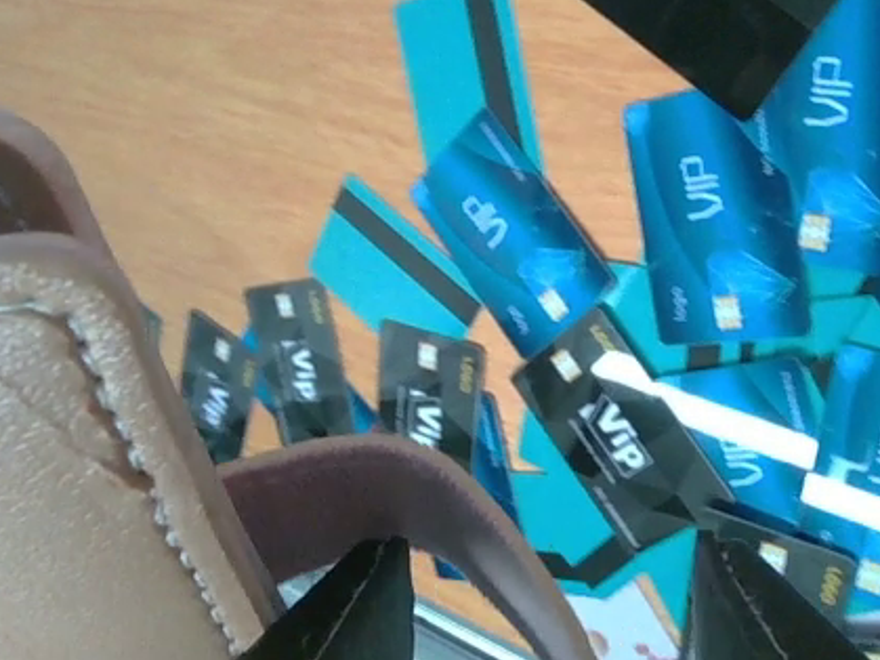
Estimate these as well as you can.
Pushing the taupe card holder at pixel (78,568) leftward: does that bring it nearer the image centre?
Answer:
no
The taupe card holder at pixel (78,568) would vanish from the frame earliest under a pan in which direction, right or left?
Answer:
right
